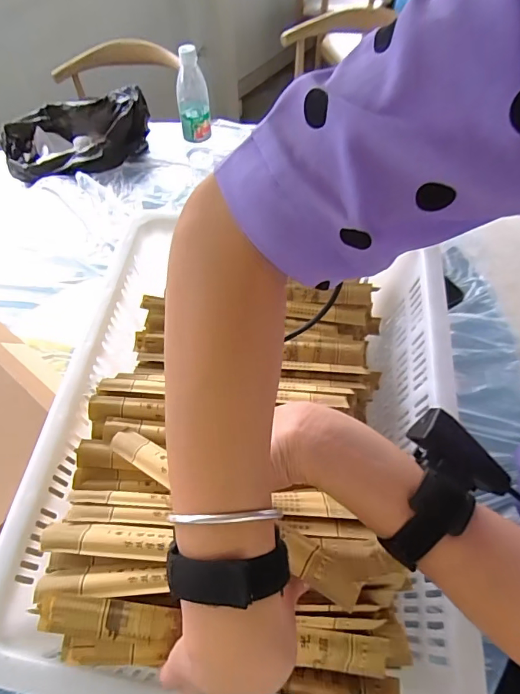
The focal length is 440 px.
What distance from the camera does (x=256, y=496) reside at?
0.219 meters

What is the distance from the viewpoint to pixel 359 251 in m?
0.229

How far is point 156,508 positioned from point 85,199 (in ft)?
2.378

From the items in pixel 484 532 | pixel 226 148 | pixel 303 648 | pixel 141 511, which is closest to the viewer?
pixel 484 532

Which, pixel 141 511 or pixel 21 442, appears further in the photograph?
pixel 21 442

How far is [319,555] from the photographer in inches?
12.22

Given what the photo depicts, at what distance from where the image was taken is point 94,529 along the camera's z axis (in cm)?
34.2

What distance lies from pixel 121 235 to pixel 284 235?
26.54 inches

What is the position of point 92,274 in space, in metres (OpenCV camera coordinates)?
(-0.308, -0.129, 0.780)

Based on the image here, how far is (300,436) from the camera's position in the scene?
30.1 cm

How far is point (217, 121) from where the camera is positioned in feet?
3.461

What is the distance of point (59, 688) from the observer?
303mm

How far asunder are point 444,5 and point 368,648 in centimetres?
39.2

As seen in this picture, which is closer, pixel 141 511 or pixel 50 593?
pixel 50 593

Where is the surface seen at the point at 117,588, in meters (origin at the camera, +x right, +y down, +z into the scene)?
(-0.110, 0.184, 0.312)

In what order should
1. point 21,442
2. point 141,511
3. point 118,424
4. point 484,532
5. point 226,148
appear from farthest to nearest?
point 226,148 → point 21,442 → point 118,424 → point 141,511 → point 484,532

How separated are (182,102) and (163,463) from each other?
31.86 inches

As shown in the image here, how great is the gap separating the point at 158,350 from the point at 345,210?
35.4 centimetres

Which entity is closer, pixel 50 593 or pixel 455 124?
pixel 455 124

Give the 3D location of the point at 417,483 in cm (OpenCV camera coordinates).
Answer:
(10.3, 9.3, 29.6)

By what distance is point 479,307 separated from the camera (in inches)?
29.89

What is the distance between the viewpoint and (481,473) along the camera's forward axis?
0.328m

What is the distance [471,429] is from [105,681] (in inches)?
21.48
